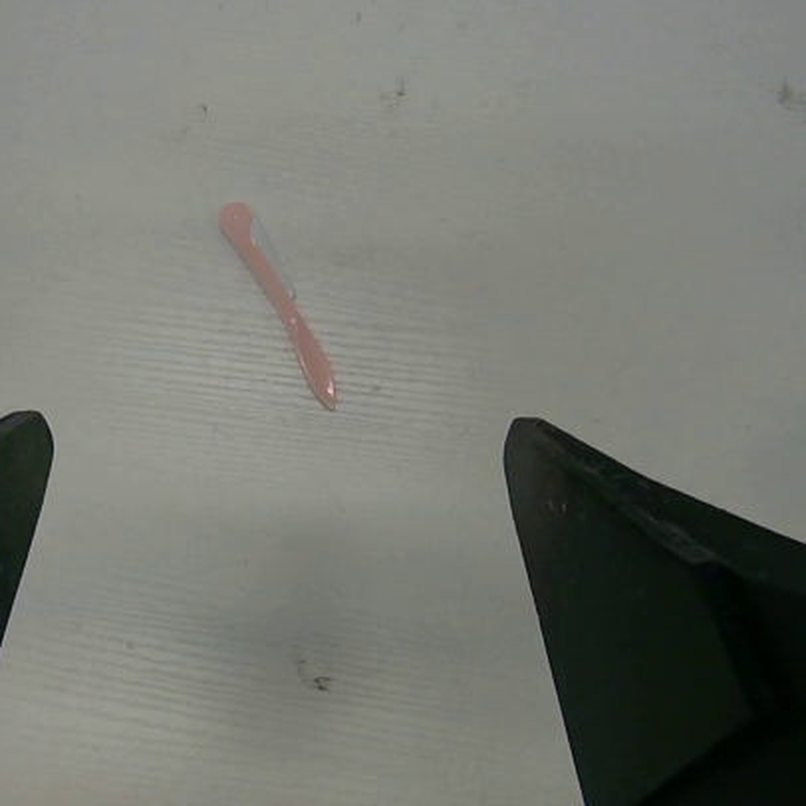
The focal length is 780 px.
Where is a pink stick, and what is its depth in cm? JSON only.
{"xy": [278, 306], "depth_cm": 35.7}
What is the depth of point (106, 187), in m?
0.366
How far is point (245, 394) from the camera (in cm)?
35.1
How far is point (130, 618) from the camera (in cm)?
33.6
